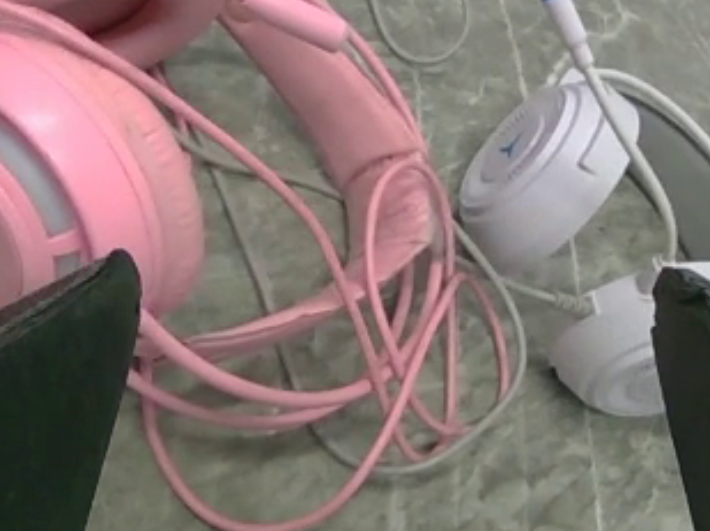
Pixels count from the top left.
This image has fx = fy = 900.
Prompt: How wide does the white ear cup near [552, 164] measure?
Response: 7.7 cm

Prompt: Which is farther out, the white ear cup near [552, 164] or the pink headphones near [21, 157]?
Response: The white ear cup

